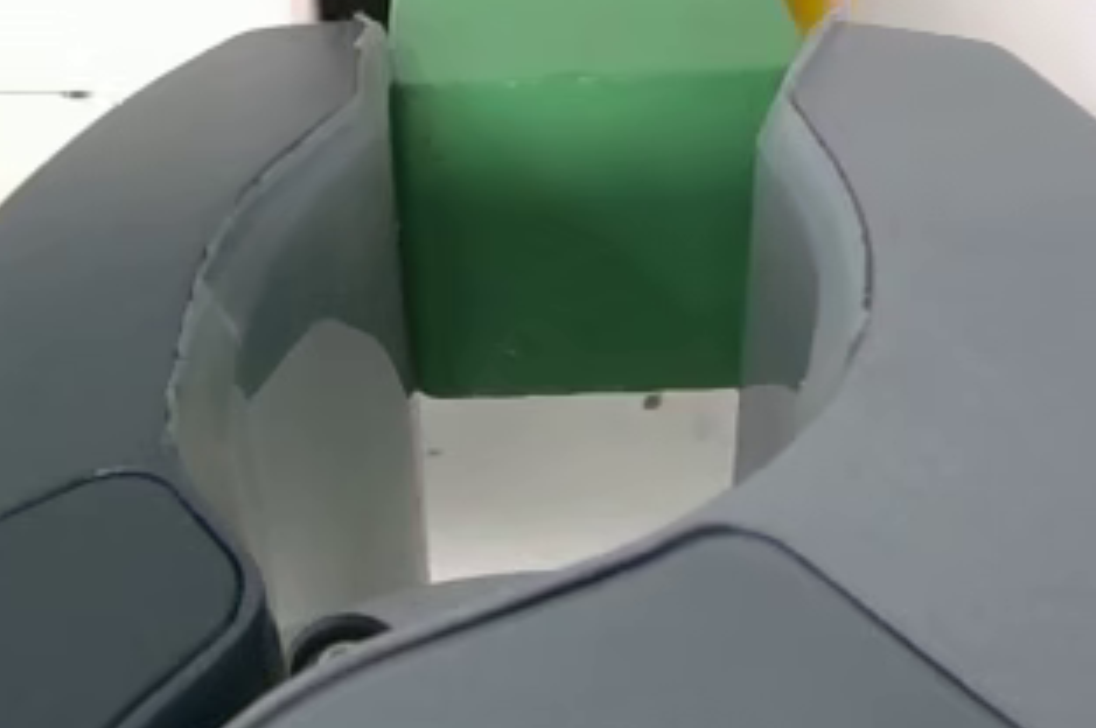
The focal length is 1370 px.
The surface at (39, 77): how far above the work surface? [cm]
0.0
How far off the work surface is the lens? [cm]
25.6
